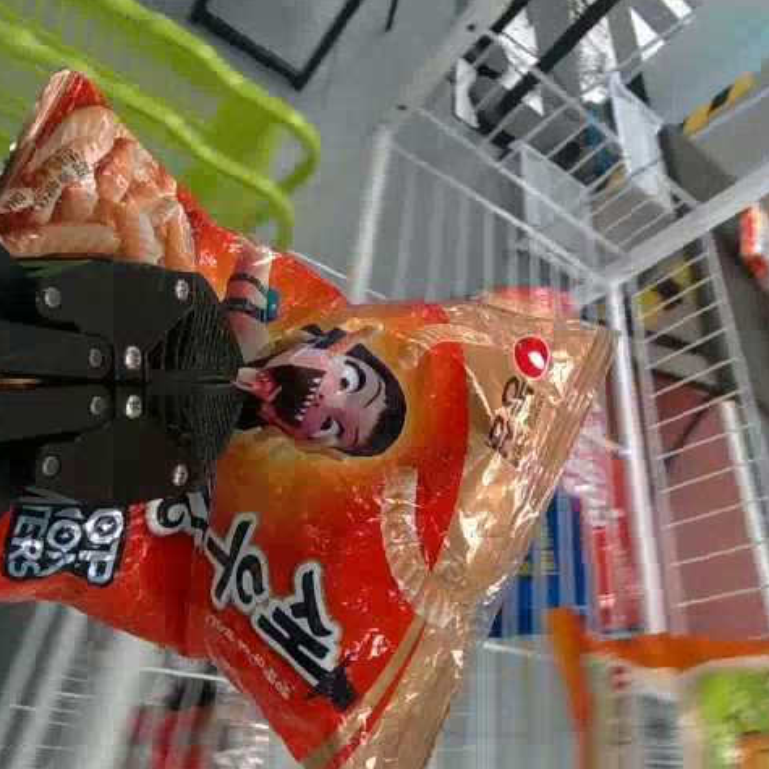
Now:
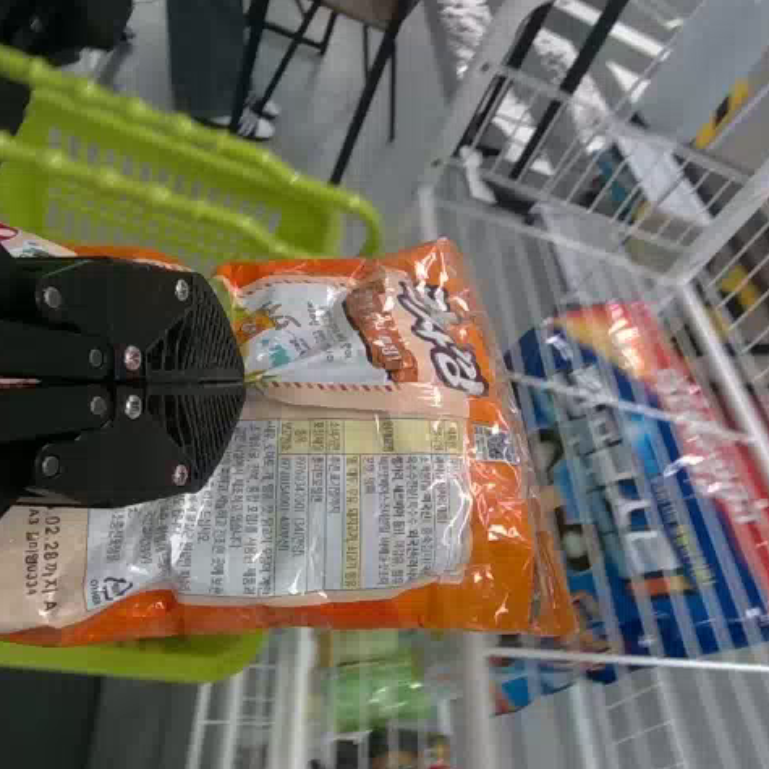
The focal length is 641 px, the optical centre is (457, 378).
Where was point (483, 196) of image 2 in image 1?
[466, 117]
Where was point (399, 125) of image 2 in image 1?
[398, 14]
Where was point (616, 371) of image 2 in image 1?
hidden
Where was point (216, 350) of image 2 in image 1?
on the gripper
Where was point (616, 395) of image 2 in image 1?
hidden
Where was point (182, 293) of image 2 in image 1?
on the gripper
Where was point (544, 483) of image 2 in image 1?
hidden
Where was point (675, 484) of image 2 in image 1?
hidden
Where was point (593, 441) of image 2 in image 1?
hidden
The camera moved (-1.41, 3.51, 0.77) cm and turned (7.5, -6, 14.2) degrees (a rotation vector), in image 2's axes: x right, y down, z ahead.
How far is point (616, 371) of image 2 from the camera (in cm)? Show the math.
In image 1: hidden, so can't triangulate
Estimated depth ≈ 47.9 cm
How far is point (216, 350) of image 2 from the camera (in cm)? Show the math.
In image 1: it moves with the camera, so can't triangulate
Estimated depth ≈ 16.2 cm
